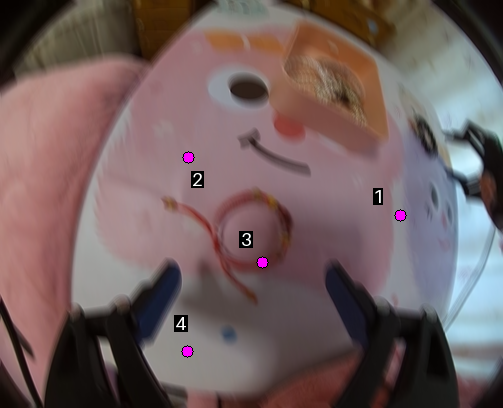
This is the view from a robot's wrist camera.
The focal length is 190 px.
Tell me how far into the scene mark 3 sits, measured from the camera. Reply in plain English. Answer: The distance between the lens and mark 3 is 15.5 cm.
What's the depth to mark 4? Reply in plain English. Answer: Looking through the camera, mark 4 is about 13.2 cm away.
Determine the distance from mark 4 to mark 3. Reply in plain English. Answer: The actual distance between mark 4 and mark 3 is close to 10.7 cm.
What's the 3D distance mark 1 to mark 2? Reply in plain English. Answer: Measured point to point, mark 1 and mark 2 are 26.2 cm apart.
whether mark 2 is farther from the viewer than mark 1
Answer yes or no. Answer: no
